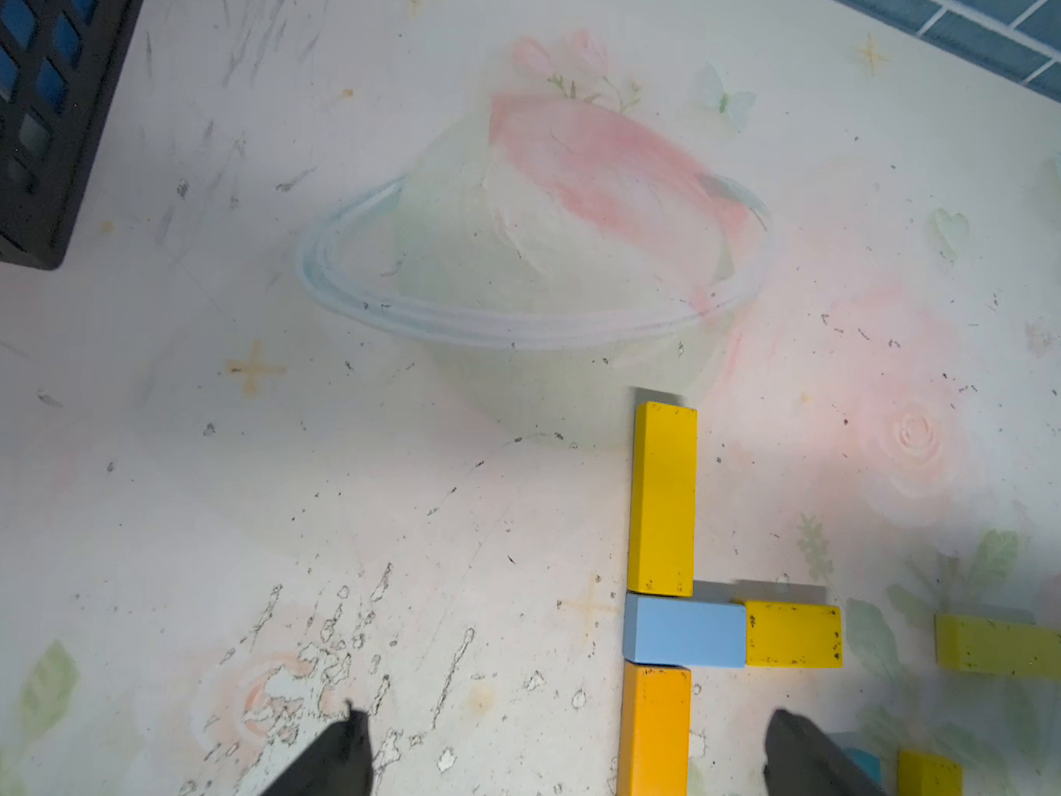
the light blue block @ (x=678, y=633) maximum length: 2.4 inches
